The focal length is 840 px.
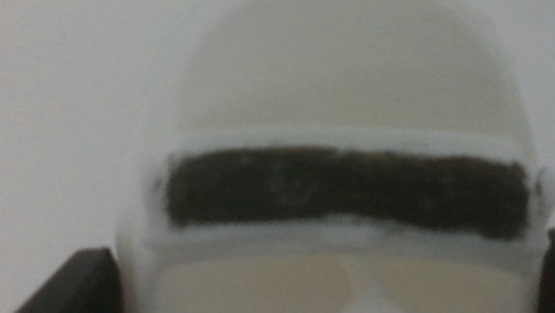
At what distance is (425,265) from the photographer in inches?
3.59

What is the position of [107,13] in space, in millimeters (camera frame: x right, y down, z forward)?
(-60, -50, 296)

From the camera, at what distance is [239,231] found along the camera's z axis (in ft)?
0.30

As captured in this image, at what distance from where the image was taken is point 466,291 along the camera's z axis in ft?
0.31

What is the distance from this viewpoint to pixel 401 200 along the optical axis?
9.0 centimetres

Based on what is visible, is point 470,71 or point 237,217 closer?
point 237,217

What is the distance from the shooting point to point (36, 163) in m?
0.29

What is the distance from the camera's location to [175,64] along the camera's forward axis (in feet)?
0.94

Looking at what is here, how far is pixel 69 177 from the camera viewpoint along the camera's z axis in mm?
294

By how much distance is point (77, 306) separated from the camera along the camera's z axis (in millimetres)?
101

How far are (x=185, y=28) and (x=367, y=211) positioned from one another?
21.0cm

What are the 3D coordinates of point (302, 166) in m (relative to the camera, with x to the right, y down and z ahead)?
(0.003, 0.001, 0.090)

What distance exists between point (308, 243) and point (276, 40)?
25 mm

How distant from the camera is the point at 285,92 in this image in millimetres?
95

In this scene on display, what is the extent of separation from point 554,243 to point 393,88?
0.115 feet

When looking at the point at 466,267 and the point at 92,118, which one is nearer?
the point at 466,267

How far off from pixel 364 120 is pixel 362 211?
0.01 meters

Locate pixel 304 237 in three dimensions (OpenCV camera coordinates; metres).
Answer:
(0.003, 0.008, 0.090)

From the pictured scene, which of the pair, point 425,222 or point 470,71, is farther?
point 470,71

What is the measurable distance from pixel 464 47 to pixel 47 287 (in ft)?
0.70
